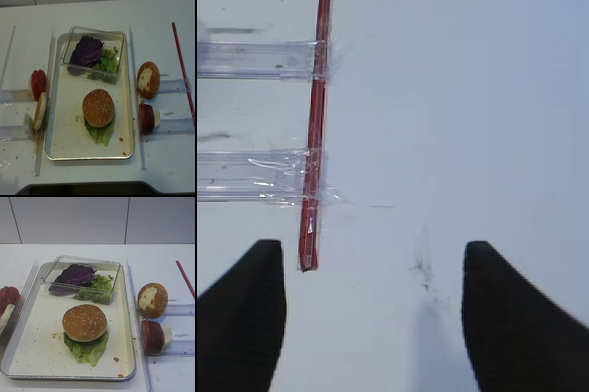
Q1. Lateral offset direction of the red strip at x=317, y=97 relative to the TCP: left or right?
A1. left

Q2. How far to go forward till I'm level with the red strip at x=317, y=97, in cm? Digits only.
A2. 26.5

